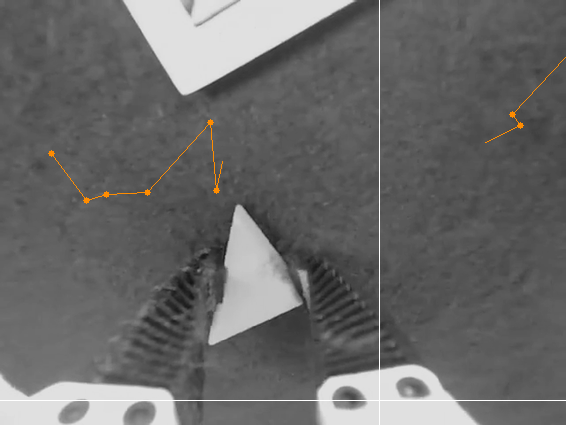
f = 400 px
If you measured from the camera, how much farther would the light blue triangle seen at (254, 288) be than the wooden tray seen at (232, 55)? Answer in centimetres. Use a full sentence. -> The distance from the camera to the light blue triangle seen at (254, 288) exceeds that to the wooden tray seen at (232, 55) by 2.6cm.
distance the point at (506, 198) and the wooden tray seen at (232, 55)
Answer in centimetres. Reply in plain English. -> Straight-line distance, the point at (506, 198) to the wooden tray seen at (232, 55): 7.9cm.
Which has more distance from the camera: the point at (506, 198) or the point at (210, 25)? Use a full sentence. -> Of the point at (210, 25) and the point at (506, 198), the camera is farther from the point at (506, 198).
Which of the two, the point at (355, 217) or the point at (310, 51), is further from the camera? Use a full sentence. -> In terms of distance to the camera, between the point at (355, 217) and the point at (310, 51) the larger belongs to the point at (355, 217).
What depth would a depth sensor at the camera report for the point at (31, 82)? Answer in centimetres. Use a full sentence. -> The point at (31, 82) has a depth from the camera of 9.8cm.
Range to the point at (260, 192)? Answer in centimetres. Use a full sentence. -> The depth of the point at (260, 192) is 10.8cm.
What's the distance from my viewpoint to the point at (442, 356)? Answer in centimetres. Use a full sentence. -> From the viewpoint of this photo, the point at (442, 356) is 13.7cm away.
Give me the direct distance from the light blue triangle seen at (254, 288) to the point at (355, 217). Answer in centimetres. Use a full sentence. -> The vector from the light blue triangle seen at (254, 288) to the point at (355, 217) has a length of 3.6cm.
